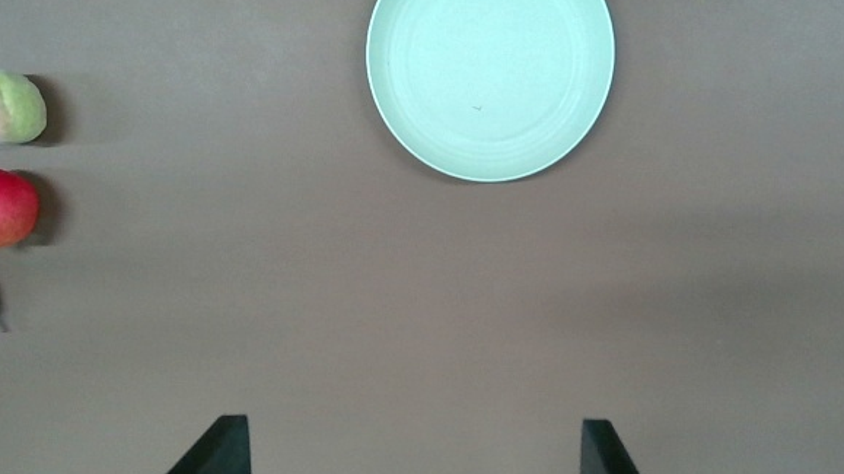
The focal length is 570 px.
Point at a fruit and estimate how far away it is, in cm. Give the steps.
Pixel: (12, 194)
Opposite edges: (13, 174), (13, 242)
Apparent size = 242 - 174 = 68 px
Actual size ≈ 6.6 cm
Depth = focal length × actual size / apparent size = 570 × 6.6 / 68 = 55.3 cm
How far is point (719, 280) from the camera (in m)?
0.577
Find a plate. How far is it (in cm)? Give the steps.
Pixel: (491, 29)
Opposite edges: (367, 70), (612, 35)
Apparent size = √((612 - 367)² + (70 - 35)²) = 247 px
Actual size ≈ 22.9 cm
Depth = focal length × actual size / apparent size = 570 × 22.9 / 247 = 52.8 cm
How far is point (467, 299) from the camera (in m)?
0.588
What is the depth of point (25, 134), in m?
0.524
